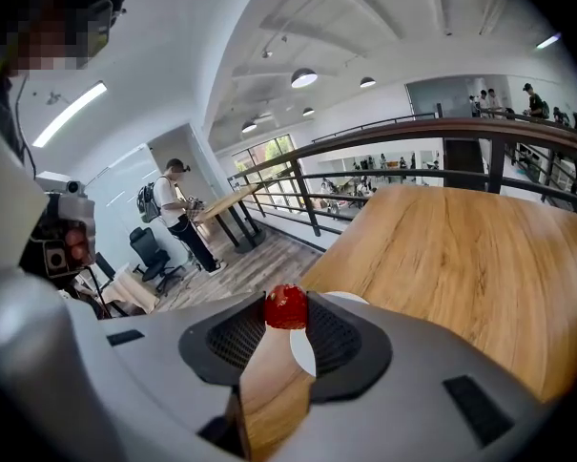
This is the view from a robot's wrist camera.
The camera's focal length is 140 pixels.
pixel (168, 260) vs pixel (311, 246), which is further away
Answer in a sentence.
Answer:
Pixel (168, 260) is farther.
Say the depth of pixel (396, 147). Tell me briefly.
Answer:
Roughly 2.99 meters from the viewpoint.
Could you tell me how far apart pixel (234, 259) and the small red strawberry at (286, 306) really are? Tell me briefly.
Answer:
~1.74 meters
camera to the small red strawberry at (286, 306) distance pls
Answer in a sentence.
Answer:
I'd estimate 0.09 meters.
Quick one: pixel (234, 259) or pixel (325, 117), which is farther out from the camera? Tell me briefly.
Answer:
Pixel (325, 117), by depth.
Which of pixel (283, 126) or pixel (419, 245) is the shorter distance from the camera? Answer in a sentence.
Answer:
The closer one is pixel (419, 245).
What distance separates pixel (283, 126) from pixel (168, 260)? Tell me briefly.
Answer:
Around 4.39 meters, point to point.
